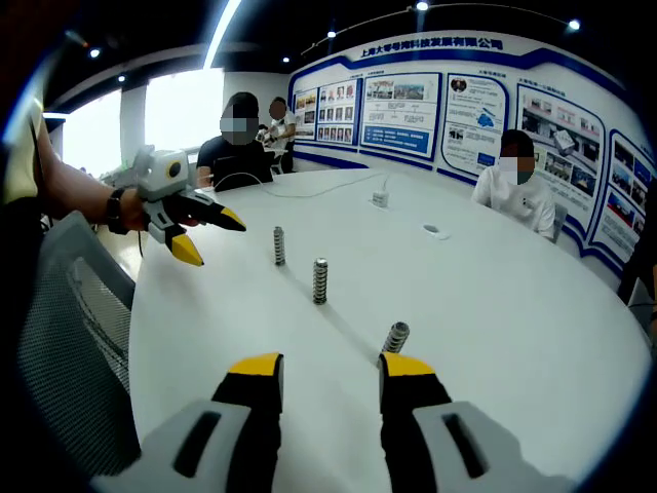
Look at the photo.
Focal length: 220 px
Point (x=240, y=115) and point (x=402, y=76): how much farther off is the second one?
[A] 1.06 metres
[B] 0.55 metres

[A] 1.06 metres

How far does point (x=377, y=406) lie from the point of view of this shot?
[A] 0.15 metres
[B] 0.31 metres

[A] 0.15 metres

I'd like the distance from the camera to point (x=362, y=268).
[A] 0.32 metres
[B] 0.54 metres
[C] 0.90 metres

[A] 0.32 metres

Point (x=210, y=110) from point (x=362, y=268), distance?
[A] 4.80 metres
[B] 2.29 metres

[A] 4.80 metres

